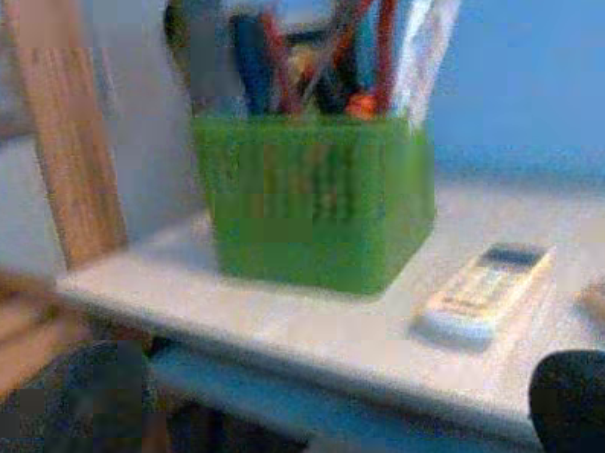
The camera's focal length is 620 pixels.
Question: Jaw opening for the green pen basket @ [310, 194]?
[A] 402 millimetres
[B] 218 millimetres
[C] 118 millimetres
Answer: [C] 118 millimetres

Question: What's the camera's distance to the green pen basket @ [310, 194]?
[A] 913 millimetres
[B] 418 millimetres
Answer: [B] 418 millimetres

